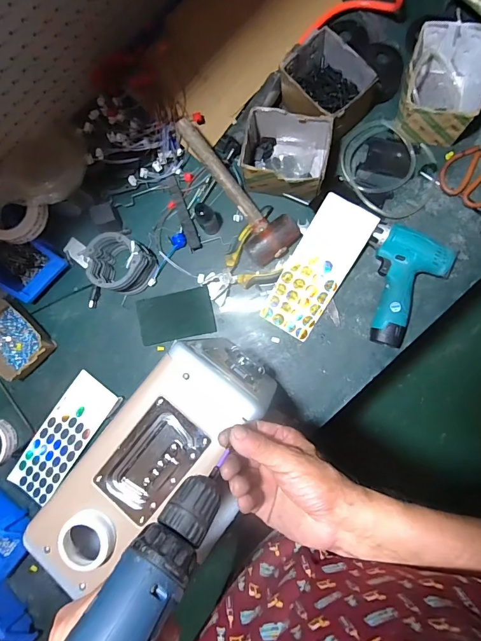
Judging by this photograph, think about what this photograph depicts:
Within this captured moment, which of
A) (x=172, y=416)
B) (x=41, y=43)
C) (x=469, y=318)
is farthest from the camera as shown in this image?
(x=469, y=318)

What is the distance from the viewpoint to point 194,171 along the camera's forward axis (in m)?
0.719

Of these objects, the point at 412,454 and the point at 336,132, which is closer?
the point at 336,132

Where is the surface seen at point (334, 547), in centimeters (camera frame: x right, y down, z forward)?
(8.3, 20.0, 32.3)

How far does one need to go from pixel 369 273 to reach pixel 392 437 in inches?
33.85

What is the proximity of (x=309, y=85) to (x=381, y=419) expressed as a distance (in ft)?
3.505

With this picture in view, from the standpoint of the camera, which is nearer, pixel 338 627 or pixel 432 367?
pixel 338 627

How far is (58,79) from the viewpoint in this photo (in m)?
0.635

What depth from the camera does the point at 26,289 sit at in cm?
71.6

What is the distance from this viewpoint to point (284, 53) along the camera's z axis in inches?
26.48

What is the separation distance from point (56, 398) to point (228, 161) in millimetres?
580

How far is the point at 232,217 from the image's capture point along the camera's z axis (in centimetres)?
69.6

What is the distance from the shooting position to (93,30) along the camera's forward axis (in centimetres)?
61.2

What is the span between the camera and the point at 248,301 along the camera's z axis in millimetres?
688

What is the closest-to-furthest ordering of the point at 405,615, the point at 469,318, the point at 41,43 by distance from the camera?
the point at 405,615 → the point at 41,43 → the point at 469,318

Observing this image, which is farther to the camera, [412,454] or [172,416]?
[412,454]

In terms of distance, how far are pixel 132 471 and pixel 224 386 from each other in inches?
6.15

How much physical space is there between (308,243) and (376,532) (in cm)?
46.8

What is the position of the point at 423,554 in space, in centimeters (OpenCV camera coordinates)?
(15.0, 19.1, 30.0)

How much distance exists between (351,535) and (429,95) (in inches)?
28.25

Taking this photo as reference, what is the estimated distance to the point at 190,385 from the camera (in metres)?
0.427

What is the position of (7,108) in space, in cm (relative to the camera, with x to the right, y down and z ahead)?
(-38.7, -35.3, 61.1)

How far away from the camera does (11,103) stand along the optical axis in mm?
608
